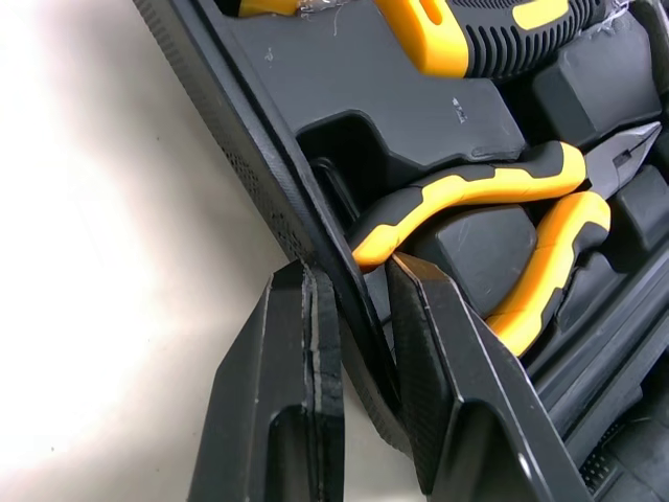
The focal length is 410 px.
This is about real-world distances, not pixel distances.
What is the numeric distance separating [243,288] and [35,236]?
0.167ft

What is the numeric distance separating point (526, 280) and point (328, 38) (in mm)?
83

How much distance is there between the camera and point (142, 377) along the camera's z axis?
9.5 centimetres

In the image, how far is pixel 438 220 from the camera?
0.367ft

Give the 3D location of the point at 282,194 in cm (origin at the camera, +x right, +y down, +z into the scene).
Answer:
(-1.1, -1.1, 8.4)

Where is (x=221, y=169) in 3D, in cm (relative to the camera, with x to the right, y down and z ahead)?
(-3.3, -2.3, 12.0)

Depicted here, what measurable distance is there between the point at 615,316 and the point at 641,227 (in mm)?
42

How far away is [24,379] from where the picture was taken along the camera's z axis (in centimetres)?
8.8

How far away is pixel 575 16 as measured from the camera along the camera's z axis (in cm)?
15.1

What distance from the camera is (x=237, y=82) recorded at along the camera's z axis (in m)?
0.085

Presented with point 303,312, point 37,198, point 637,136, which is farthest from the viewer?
point 637,136

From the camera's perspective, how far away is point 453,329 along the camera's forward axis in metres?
0.066

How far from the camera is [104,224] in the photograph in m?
0.103

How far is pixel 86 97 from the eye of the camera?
113 millimetres

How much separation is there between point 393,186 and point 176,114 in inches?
2.64

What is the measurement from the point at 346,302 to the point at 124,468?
6.1 centimetres

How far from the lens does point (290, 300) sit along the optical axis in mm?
71

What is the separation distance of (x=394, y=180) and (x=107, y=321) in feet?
0.255

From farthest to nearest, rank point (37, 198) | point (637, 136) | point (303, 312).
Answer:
point (637, 136) > point (37, 198) > point (303, 312)

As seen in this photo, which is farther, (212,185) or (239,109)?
(212,185)

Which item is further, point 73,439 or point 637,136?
point 637,136

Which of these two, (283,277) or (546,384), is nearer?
(283,277)

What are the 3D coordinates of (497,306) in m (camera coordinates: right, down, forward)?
(0.043, 0.015, 0.110)
